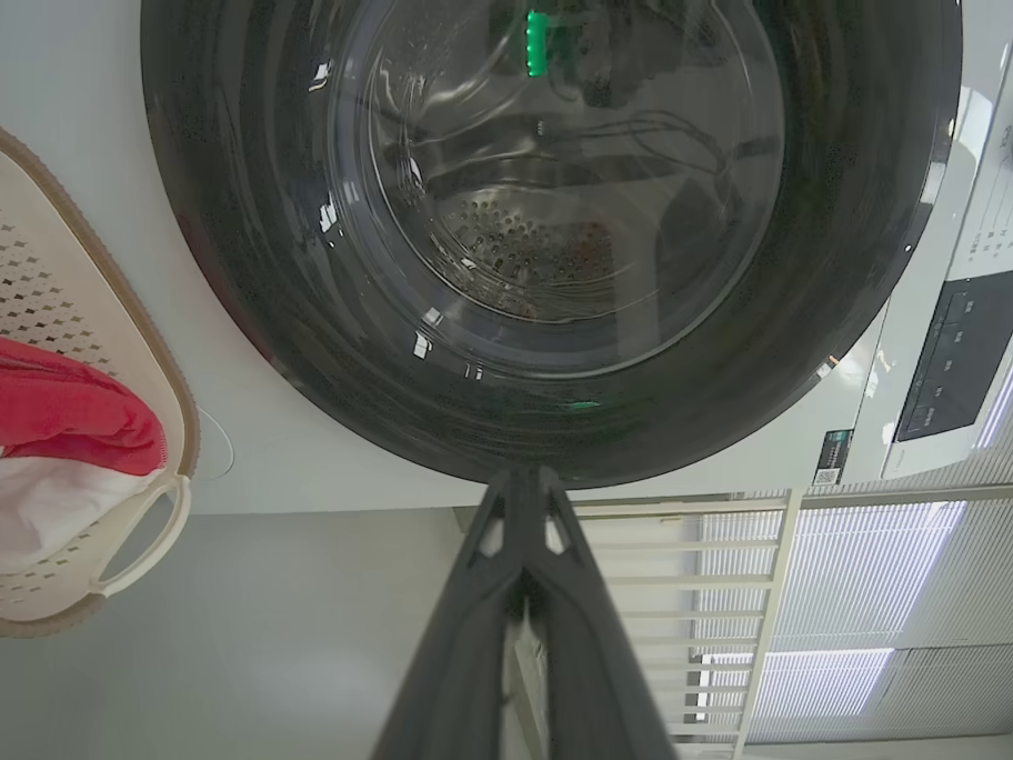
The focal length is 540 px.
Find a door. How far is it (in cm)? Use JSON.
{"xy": [276, 277], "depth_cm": 38.3}
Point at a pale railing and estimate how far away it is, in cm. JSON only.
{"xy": [774, 577], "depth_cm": 204.5}
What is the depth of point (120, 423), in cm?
37.1
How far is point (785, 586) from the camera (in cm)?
210.2
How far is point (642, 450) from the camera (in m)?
0.442
